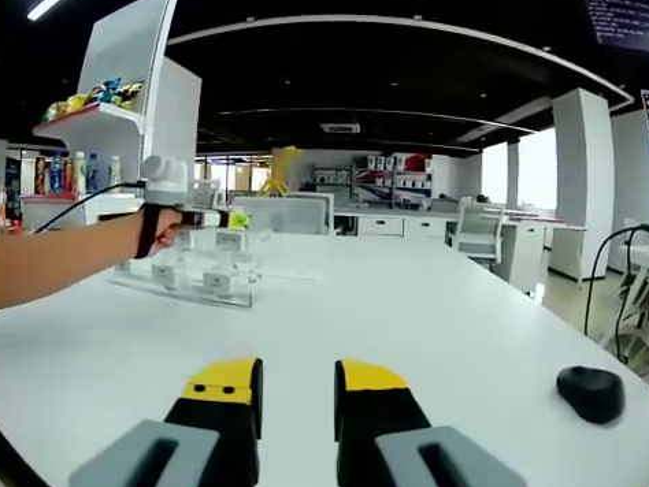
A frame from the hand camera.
Which one is more in the foreground, point (485, 231) or point (119, 30)? Return JSON. -> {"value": "point (119, 30)"}
Compare point (510, 140) with point (471, 41): which one is closer to the camera? Return JSON. -> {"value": "point (471, 41)"}
Camera distance of point (479, 330), in cm? Return JSON. -> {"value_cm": 38.3}
what is distance of point (93, 92) to the camera
(Unit: cm) Return JSON. -> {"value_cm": 79.6}
How far does point (195, 287) lie from the point of view of this shot, in cm? Return JSON. -> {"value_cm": 46.0}
Kindly provide the distance between point (479, 330) and point (119, 30). (Unit: cm) Return JSON. -> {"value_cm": 203.3}
Based on this photo, what's the distance between point (485, 231) and point (93, 92), in cm? Return JSON. -> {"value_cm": 291.2}
